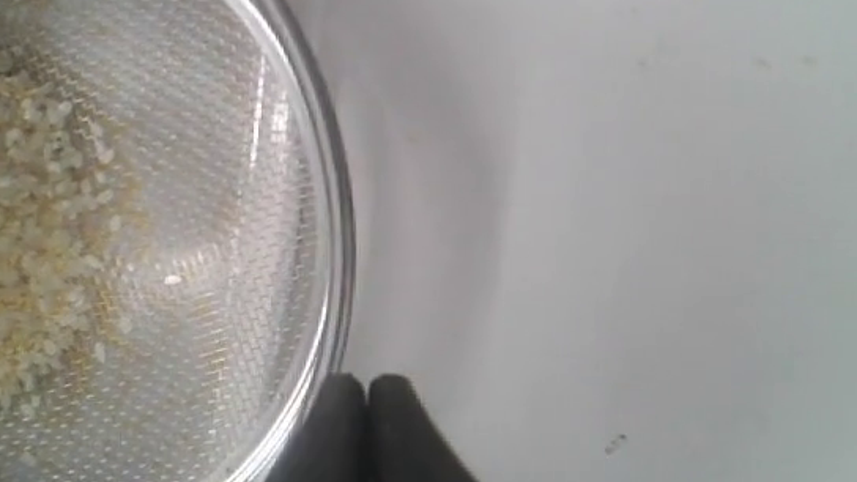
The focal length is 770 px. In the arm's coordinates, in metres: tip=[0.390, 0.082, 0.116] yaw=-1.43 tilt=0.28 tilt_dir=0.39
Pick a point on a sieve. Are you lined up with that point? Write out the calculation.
Sieve: at (152, 21)
Where the gripper would land: (369, 330)
Error right in the picture ≈ -0.063 m
Error up in the picture ≈ 0.087 m
Picture right, in the arm's axes = (cos(yaw), sin(yaw)) = (cos(-1.43), sin(-1.43)) = (0.140, -0.990)
Picture up, in the arm's axes = (-sin(yaw), cos(yaw)) = (0.990, 0.140)
Move = error right × picture right + error up × picture up = -0.063 × (0.140, -0.990) + 0.087 × (0.990, 0.140) = (0.077, 0.075) m
Target = tip + move = (0.390, 0.082) + (0.077, 0.075) = (0.467, 0.157) m
Length of the move = √(0.077² + 0.075²) = 0.107 m
Lined up (within 0.02 m)? 0.107 ≥ 0.02, so no
